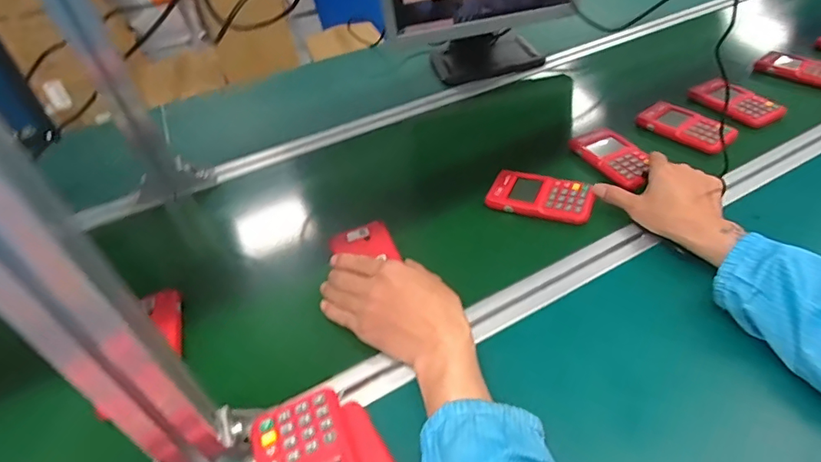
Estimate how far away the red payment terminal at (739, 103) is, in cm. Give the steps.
Opposite edges: (697, 85), (776, 121)
True size ≈ 13.7 cm
Apparent size = √((776 - 697)² + (121 - 85)²) = 87 px
Focal length ≈ 500 px
Depth = focal length × true size / apparent size = 500 × 13.7 / 87 = 78.7 cm
